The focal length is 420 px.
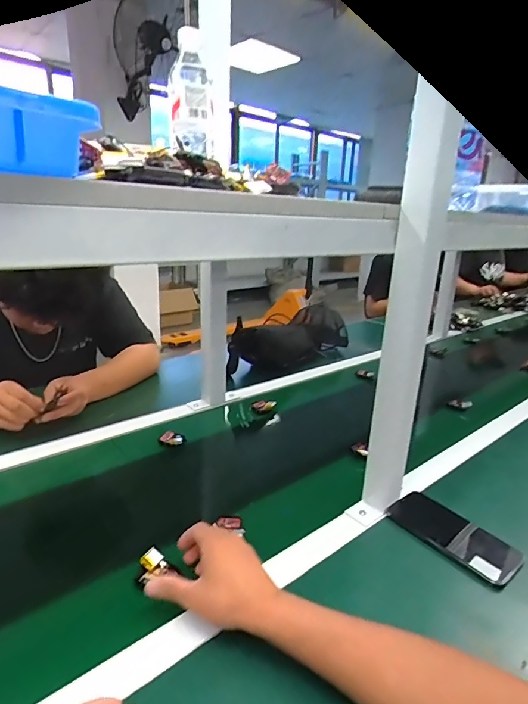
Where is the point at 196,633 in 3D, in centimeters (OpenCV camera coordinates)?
(-6.3, 26.5, 39.9)

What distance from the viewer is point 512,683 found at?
0.318 metres

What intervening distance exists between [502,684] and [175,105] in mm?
720

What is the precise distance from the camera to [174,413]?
0.862m

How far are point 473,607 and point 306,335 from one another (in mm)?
772

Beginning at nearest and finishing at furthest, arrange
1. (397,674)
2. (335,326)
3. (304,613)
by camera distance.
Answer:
(397,674)
(304,613)
(335,326)

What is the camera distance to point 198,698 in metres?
0.358

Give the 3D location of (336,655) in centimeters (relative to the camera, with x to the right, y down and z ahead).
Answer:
(6.1, 25.4, 35.6)

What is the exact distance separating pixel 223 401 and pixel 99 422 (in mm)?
251

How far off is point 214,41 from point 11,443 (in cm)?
76.3

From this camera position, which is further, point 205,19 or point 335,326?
point 335,326

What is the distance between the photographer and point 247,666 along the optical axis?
0.381m

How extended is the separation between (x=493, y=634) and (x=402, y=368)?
293 mm

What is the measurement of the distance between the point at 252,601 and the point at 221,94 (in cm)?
75.8

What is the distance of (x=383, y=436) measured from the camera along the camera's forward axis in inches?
23.82

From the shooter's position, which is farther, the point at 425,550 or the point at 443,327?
the point at 443,327

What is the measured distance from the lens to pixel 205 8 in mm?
689

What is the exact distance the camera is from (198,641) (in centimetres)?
39.6

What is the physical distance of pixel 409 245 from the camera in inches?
19.23

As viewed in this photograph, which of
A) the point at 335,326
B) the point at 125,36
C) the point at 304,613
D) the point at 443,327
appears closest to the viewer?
the point at 304,613

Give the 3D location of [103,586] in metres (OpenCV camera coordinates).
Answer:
(-0.176, 0.258, 0.466)

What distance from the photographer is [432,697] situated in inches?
12.75

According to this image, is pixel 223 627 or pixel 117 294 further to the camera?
pixel 117 294
